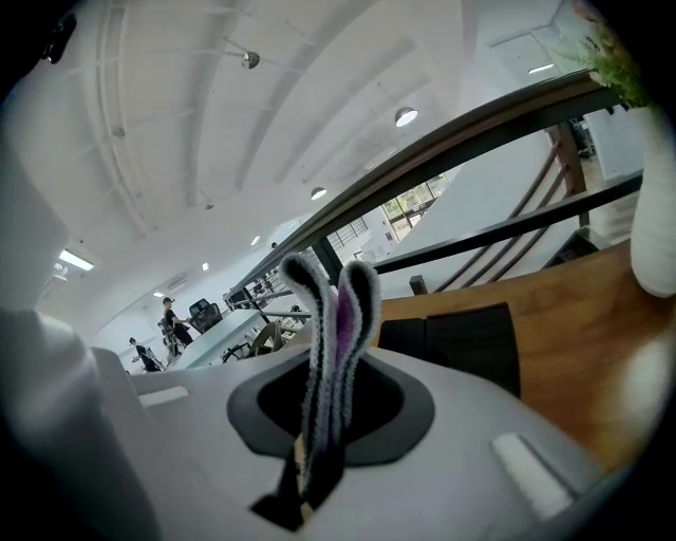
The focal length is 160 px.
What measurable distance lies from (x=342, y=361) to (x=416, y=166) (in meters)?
0.38

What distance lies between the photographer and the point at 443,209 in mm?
1479

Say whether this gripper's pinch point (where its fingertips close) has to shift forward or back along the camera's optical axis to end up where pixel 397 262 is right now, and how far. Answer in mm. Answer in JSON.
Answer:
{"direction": "forward", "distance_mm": 352}

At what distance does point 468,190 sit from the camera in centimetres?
126.0

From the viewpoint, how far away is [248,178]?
14.587 ft

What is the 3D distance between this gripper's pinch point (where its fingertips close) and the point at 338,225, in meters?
0.43

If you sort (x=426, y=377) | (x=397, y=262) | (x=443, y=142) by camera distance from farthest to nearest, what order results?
(x=397, y=262)
(x=443, y=142)
(x=426, y=377)

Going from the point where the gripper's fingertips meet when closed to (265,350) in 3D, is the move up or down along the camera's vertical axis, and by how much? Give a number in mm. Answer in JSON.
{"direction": "down", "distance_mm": 495}

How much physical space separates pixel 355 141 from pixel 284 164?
8.178 ft

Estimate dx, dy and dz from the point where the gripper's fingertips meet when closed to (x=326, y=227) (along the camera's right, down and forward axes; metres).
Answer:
(-0.020, -0.188, 0.404)

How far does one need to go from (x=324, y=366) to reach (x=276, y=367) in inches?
0.98

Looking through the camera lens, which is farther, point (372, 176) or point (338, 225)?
point (338, 225)

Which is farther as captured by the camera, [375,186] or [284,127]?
[284,127]

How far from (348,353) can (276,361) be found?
39 millimetres

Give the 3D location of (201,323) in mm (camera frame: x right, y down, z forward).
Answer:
(-2522, 1029, 2428)

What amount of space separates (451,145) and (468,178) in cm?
168.9

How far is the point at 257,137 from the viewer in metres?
3.18

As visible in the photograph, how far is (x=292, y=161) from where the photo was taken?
4.72 m

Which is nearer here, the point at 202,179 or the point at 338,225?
the point at 338,225

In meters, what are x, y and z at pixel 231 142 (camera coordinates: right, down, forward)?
(-2.430, -2.995, 2.802)

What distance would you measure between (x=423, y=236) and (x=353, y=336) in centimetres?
188.6

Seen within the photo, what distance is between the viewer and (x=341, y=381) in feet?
0.25

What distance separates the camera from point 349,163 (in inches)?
210.12

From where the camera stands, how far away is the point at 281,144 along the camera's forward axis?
379.5 centimetres

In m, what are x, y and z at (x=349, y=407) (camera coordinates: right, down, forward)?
(0.007, 0.074, 0.070)

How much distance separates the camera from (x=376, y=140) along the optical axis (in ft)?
14.36

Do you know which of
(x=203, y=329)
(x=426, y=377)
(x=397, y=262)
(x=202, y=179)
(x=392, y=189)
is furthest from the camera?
(x=202, y=179)
